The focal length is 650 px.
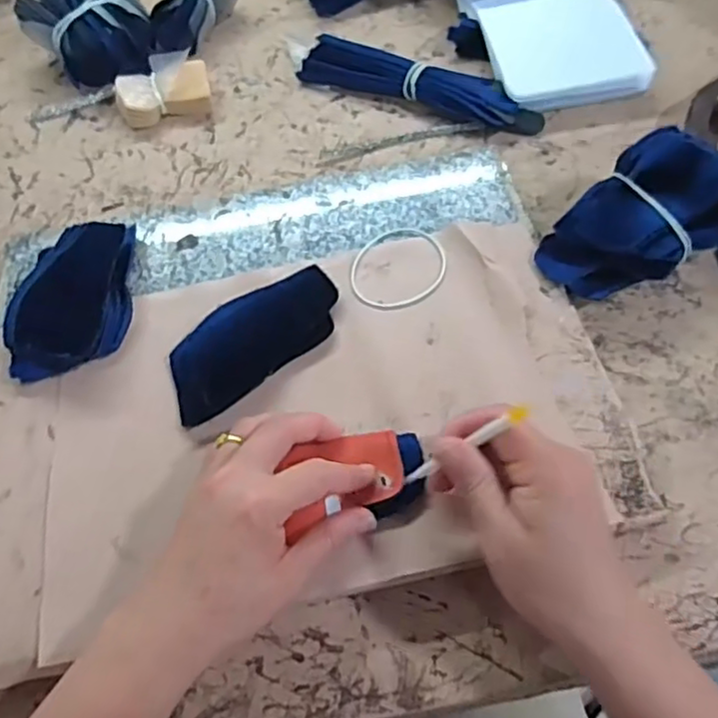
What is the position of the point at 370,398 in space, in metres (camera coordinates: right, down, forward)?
(0.007, 0.023, 0.415)

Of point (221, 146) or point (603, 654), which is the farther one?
point (221, 146)

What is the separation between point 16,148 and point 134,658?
1.532ft

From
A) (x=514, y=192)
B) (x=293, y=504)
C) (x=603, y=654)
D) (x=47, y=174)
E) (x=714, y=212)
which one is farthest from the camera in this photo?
(x=47, y=174)

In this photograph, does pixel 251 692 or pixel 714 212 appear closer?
pixel 251 692

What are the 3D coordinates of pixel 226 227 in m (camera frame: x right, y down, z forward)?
(-0.102, -0.103, 0.490)

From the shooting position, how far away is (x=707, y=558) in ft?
1.247

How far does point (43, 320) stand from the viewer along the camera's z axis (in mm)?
432

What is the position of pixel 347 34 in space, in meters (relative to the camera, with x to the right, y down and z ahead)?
(-0.012, -0.324, 0.609)

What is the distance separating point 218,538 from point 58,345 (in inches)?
7.34

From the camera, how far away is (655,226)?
1.418 ft

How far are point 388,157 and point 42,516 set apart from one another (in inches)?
14.29

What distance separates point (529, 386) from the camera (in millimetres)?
409

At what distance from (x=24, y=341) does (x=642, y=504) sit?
0.388 metres

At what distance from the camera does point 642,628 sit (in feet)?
1.034

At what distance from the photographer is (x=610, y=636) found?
0.304m

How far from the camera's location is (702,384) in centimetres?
42.5

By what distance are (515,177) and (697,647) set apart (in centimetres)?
33.6

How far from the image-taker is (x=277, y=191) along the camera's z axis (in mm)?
503

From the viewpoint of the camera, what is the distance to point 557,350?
1.375 ft

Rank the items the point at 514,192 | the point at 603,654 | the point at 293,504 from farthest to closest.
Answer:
the point at 514,192
the point at 293,504
the point at 603,654

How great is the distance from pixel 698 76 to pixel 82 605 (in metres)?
0.619

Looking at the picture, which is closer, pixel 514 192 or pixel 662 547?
pixel 662 547
